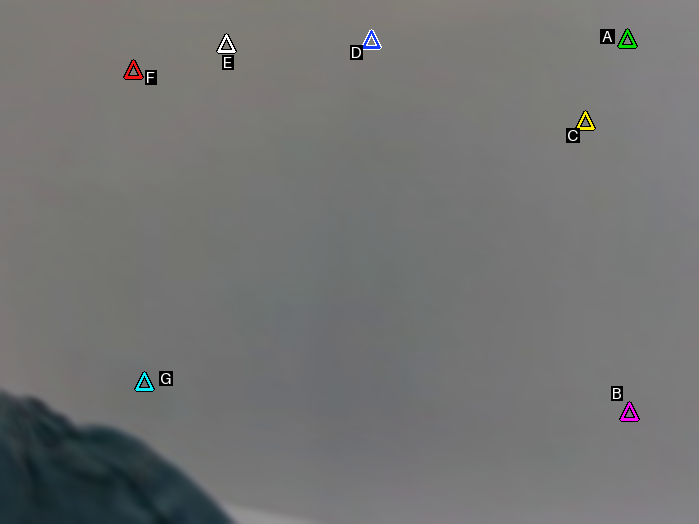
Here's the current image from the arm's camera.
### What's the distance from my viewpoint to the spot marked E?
16.5in

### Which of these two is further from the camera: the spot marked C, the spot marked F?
The spot marked F

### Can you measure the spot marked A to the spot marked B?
8.3in

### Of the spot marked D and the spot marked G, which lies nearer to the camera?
The spot marked D

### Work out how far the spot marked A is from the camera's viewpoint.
14.1in

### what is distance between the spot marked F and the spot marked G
8.8in

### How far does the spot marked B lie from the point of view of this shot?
15.5in

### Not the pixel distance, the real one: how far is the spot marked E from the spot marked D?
3.7in

